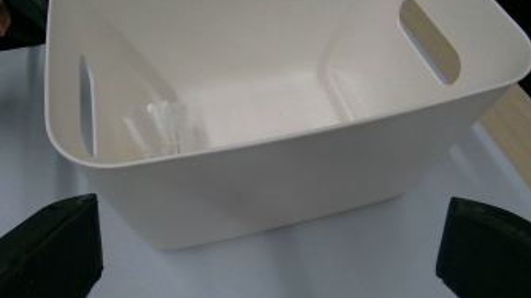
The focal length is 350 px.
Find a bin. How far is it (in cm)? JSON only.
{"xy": [279, 159], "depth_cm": 17.3}
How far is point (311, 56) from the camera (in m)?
0.358
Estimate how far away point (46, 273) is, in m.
0.066
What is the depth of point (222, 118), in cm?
34.6
